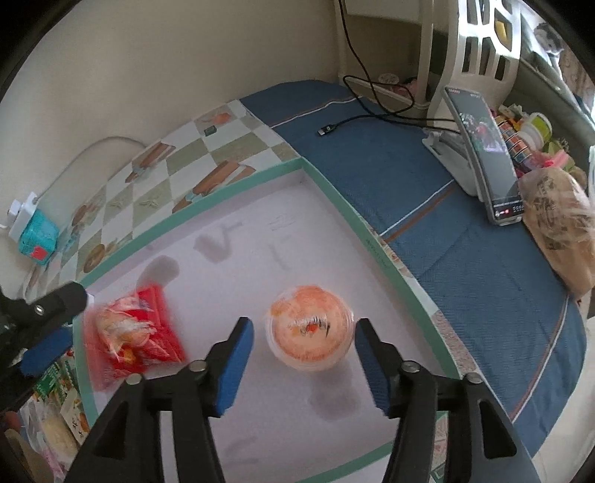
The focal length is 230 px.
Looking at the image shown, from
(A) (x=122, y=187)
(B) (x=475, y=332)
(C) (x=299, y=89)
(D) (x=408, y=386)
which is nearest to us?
(D) (x=408, y=386)

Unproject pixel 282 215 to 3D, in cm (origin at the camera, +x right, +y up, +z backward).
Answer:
(-1.7, 4.1, -20.1)

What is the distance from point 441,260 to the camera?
0.17m

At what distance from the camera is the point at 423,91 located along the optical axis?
262mm

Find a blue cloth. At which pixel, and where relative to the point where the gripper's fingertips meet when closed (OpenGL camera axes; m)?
(372, 164), offset (0.077, 0.144, -0.097)

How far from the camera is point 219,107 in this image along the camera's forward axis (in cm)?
31.8

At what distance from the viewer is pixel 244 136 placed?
0.898 feet

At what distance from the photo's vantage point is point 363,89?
329 mm

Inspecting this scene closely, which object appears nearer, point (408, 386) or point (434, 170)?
point (408, 386)

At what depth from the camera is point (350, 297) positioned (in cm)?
16.1

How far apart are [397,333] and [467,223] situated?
0.14 meters

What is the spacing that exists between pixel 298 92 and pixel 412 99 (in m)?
0.21

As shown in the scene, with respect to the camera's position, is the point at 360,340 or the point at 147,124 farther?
the point at 147,124

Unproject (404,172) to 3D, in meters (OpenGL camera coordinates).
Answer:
(0.113, 0.097, -0.217)

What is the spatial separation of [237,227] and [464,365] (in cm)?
22.4

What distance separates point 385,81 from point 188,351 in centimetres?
61.1

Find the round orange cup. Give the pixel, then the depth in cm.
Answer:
(311, 331), 11.4 cm

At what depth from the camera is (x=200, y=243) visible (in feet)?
0.65

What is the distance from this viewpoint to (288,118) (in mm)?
287
